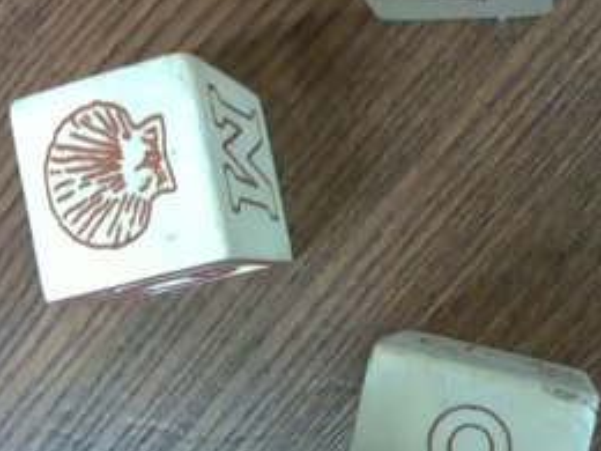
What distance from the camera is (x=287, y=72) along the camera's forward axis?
5.30 inches

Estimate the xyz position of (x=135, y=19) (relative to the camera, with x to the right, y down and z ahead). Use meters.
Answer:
(-0.029, -0.038, 0.145)

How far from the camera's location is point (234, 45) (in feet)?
0.454

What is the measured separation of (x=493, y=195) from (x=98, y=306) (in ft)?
0.245

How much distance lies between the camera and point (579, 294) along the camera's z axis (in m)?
0.117

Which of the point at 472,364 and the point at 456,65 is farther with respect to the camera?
the point at 456,65

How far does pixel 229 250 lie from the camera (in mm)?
105

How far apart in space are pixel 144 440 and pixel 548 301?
76mm

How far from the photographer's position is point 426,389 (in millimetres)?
93

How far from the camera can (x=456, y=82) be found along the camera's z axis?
0.125m

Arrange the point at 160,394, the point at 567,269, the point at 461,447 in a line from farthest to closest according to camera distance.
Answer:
the point at 160,394
the point at 567,269
the point at 461,447

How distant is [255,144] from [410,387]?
2.03 inches

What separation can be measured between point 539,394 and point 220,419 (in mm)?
65

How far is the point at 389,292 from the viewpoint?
127mm

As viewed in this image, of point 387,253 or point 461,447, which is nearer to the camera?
point 461,447

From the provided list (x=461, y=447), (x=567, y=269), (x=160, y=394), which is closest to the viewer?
(x=461, y=447)

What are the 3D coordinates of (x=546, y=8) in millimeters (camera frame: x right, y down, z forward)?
(40, -35, 117)

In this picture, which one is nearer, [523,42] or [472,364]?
[472,364]

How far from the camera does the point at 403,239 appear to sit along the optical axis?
12.6 cm

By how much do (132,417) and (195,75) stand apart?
66 millimetres

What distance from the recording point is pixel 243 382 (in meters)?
0.134

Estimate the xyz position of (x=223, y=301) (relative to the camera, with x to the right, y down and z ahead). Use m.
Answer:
(-0.013, 0.014, 0.136)

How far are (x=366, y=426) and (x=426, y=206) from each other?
4.4cm
